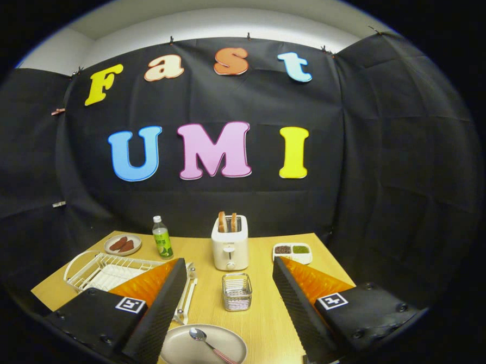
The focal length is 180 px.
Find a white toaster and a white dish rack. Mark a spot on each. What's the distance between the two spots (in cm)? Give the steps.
White toaster: pixel (229, 243), depth ~ 52.9 cm
White dish rack: pixel (108, 270), depth ~ 49.4 cm
Difference in the image plane ~ 48.9 cm
Depth difference = 52.9 - 49.4 = 3.5 cm
Total distance = sqrt(difference in the image plane**2 + depth difference**2) = sqrt(48.9**2 + 3.5**2) = 49.0 cm
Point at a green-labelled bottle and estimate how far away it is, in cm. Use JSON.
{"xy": [163, 245], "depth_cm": 61.8}
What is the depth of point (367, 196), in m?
0.699
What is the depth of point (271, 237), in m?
0.798
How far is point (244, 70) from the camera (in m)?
0.751
